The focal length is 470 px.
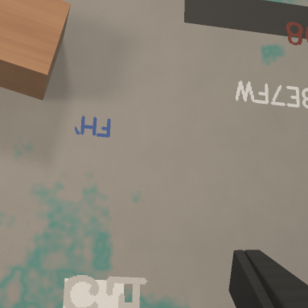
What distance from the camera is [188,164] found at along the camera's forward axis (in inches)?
9.98

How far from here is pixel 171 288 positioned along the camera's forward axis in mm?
238

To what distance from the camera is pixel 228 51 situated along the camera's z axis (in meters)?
0.274

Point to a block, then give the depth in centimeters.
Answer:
(17,38), 20.2 centimeters

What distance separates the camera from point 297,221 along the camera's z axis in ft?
0.869

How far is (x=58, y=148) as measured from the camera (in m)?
0.235

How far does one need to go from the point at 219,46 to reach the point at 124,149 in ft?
0.279

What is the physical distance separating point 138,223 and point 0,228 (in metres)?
0.069

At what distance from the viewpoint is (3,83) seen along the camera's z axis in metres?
0.226

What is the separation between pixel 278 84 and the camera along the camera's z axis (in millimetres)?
279

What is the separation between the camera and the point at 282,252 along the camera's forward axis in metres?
0.258

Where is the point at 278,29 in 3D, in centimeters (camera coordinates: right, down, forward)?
(7.4, -7.4, 28.7)

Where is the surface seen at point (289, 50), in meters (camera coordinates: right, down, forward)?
(0.080, -0.062, 0.286)
